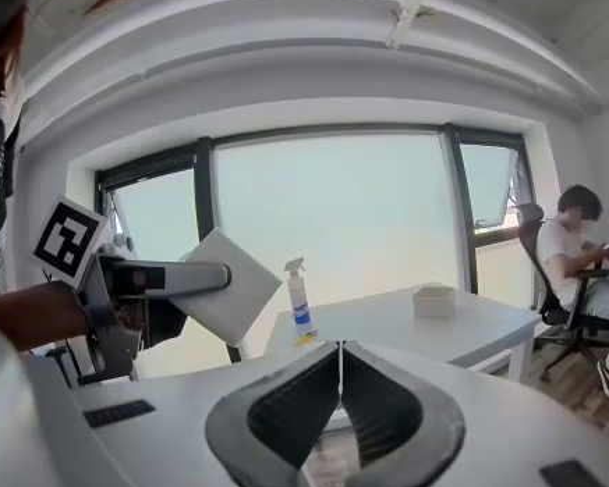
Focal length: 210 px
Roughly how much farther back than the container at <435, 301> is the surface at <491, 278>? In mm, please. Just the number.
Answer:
713
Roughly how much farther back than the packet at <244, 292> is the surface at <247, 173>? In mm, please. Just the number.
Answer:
1093
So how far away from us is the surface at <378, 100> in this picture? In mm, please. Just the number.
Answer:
978
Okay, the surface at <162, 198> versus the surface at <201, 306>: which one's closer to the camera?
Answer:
surface at <201, 306>
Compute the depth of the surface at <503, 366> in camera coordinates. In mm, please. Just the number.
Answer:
933
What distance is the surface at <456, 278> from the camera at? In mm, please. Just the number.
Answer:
1264
